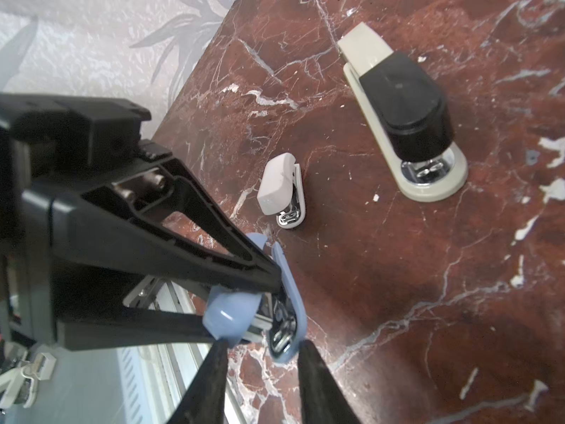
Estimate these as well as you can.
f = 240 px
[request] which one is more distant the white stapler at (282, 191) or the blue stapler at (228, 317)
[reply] the white stapler
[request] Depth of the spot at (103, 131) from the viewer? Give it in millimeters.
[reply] 81 mm
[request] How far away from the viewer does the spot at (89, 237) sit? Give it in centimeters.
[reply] 6.9 cm
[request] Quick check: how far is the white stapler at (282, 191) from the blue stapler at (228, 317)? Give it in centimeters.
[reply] 11.3 cm
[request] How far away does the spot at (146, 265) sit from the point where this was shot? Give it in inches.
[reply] 3.1 in
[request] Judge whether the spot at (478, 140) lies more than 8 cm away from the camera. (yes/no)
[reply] yes
